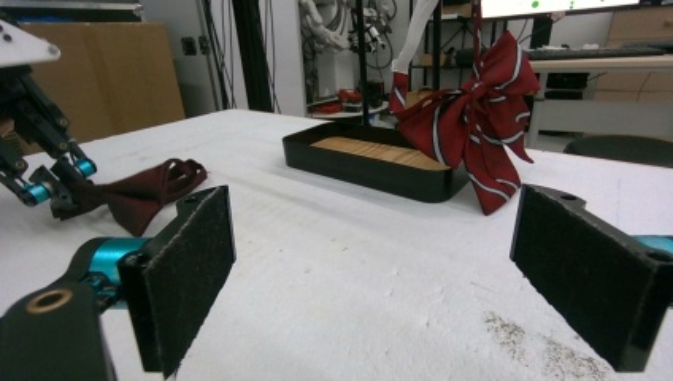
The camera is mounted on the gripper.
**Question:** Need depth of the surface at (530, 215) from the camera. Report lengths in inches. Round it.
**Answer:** ~4 in

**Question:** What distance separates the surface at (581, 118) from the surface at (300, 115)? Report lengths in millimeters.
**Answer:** ~1722 mm

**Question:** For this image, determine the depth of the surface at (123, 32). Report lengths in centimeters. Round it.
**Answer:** ~164 cm

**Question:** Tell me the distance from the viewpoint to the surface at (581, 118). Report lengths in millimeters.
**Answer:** ~1592 mm

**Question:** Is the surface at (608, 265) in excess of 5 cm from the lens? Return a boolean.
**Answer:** True

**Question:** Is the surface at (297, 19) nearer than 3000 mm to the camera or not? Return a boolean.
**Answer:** True

